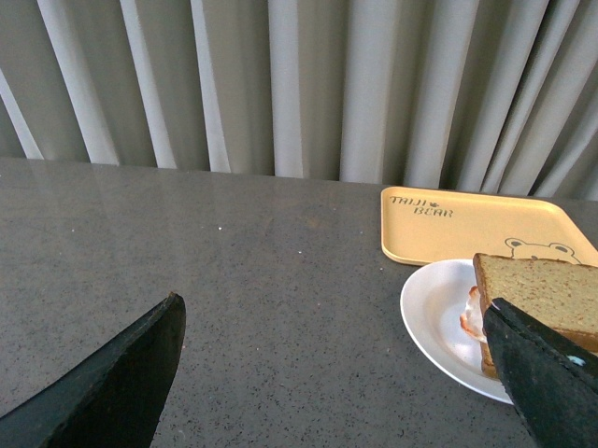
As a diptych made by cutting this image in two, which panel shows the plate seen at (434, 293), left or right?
right

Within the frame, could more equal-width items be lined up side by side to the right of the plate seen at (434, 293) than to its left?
no

